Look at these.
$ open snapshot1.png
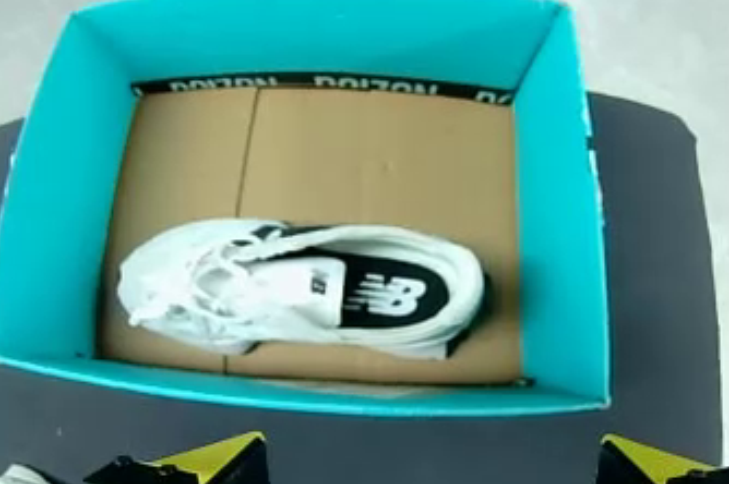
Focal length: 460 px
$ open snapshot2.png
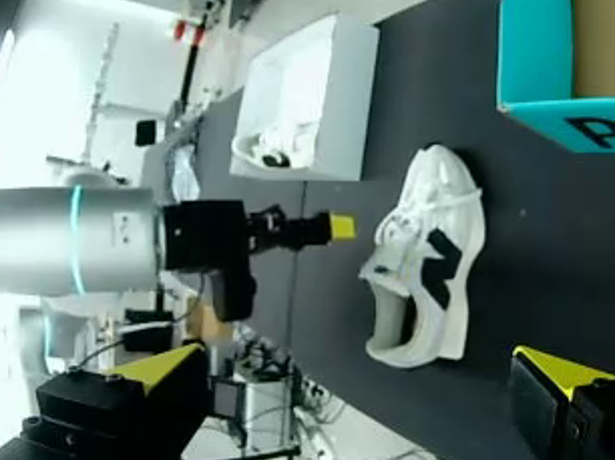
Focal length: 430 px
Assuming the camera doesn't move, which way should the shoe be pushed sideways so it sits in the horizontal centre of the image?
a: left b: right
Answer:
a
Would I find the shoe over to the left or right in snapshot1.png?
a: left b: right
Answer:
a
